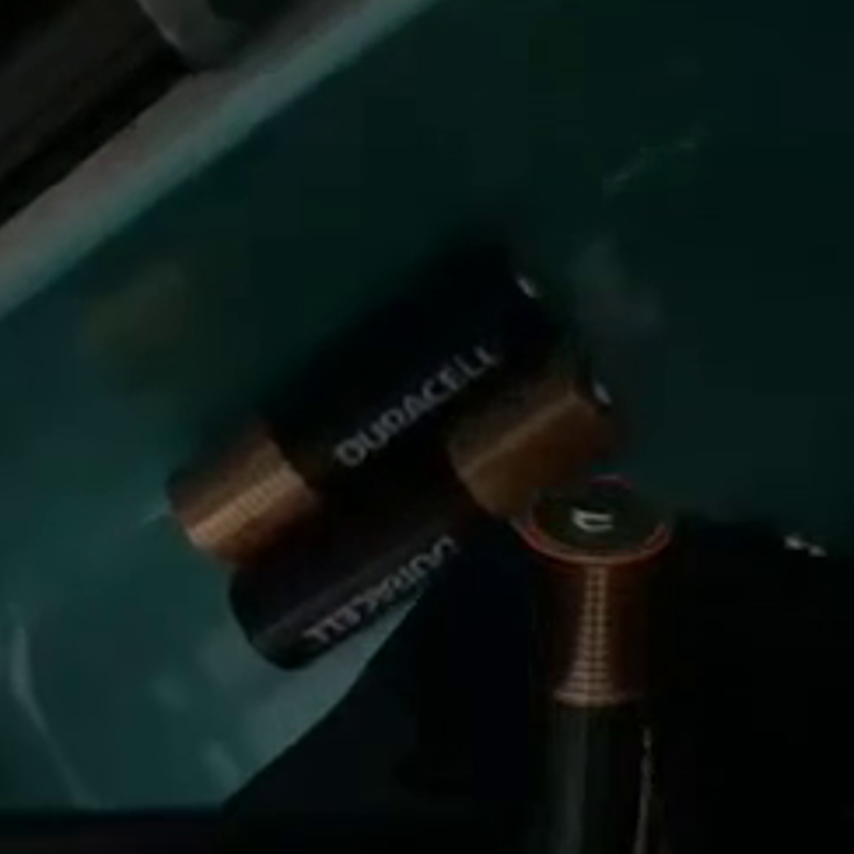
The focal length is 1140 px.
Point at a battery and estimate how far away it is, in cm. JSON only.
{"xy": [460, 334], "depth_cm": 11.8}
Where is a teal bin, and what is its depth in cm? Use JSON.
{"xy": [796, 75], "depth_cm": 10.8}
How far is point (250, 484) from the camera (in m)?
0.13
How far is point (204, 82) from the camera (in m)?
0.14
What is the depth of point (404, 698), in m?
0.07
